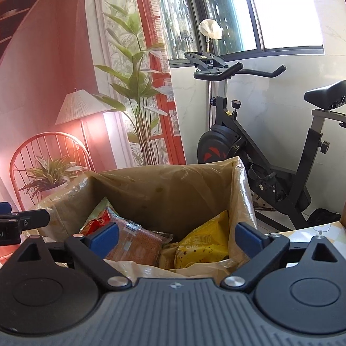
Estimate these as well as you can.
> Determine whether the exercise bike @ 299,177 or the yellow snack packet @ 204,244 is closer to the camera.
The yellow snack packet
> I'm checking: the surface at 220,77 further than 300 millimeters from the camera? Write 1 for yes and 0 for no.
1
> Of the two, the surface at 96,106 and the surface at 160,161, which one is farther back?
The surface at 160,161
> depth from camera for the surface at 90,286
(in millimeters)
51 millimeters
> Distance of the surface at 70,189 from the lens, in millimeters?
334 millimeters
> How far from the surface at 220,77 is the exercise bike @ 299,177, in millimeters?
563 millimeters
